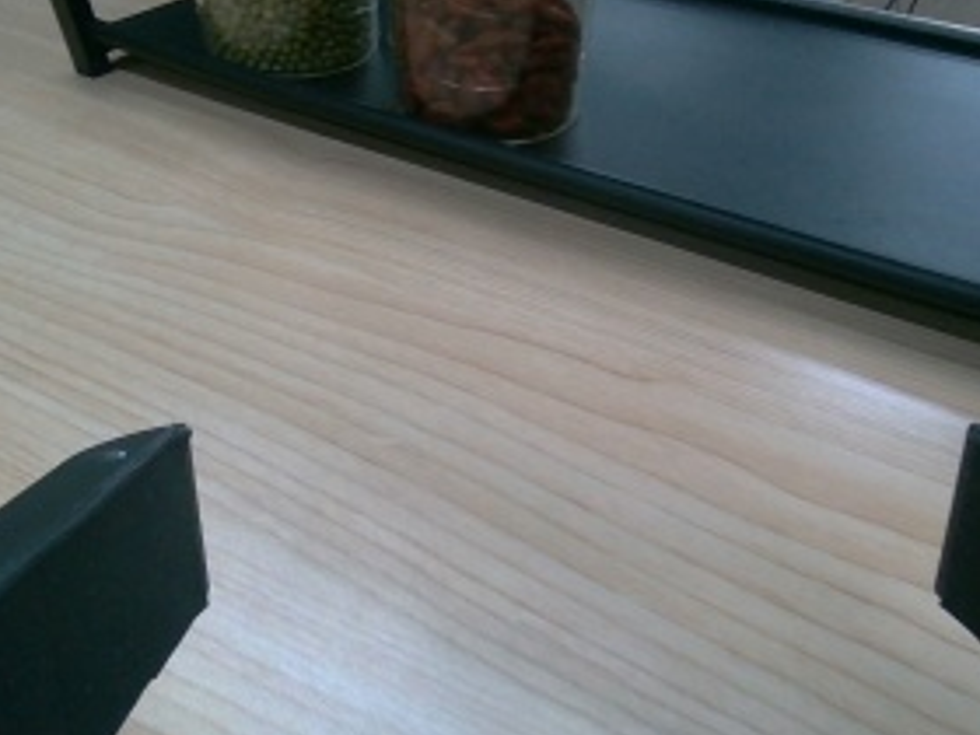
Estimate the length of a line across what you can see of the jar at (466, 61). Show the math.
Physical span ≈ 5.8 cm
Edges: (397, 61), (579, 61)
Apparent span = 579 - 397 = 182 px
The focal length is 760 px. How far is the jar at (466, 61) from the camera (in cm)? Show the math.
Distance = focal length · physical span / apparent span = 760 · 5.8 / 182 = 24.2 cm
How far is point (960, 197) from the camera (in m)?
0.232
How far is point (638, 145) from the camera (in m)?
0.248
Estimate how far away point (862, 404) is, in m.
0.180
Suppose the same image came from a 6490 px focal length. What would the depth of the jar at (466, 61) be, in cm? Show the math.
Distance = focal length · physical span / apparent span = 6490 · 5.8 / 182 = 206.8 cm
